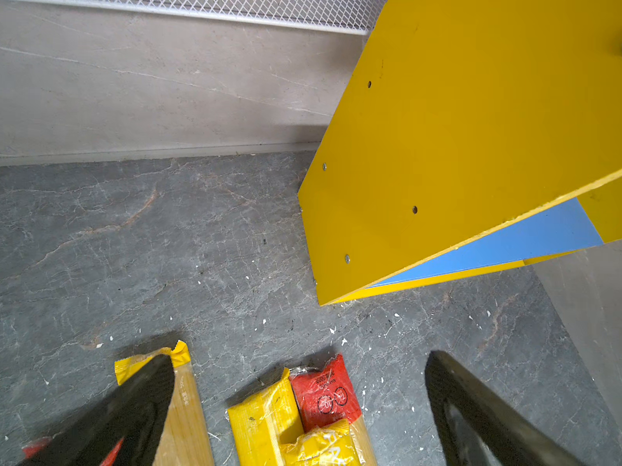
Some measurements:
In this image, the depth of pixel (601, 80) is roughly 10.6 centimeters.
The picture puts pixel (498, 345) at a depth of 51.6 centimeters.
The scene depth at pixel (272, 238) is 45.7 centimeters.
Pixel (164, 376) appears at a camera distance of 9.0 centimeters.
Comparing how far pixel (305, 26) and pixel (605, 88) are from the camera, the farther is pixel (305, 26).
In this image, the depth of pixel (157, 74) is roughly 34.9 centimeters.
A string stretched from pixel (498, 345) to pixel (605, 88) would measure 53.6 centimeters.
